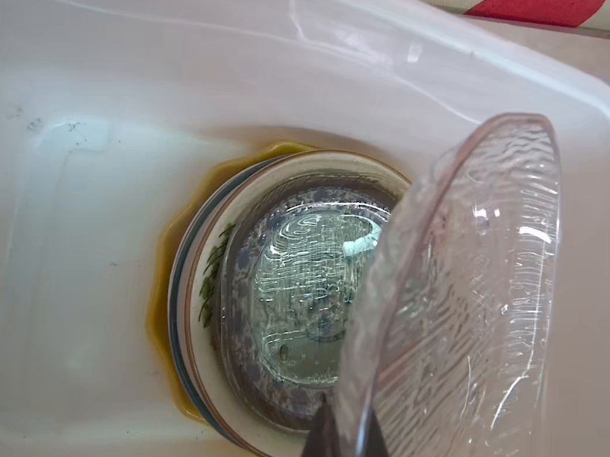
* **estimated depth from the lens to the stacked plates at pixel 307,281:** 259 millimetres
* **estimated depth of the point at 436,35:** 146 millimetres
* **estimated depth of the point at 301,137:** 267 millimetres
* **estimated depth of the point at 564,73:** 167 millimetres
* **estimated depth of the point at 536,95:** 174 millimetres
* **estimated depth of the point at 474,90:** 179 millimetres
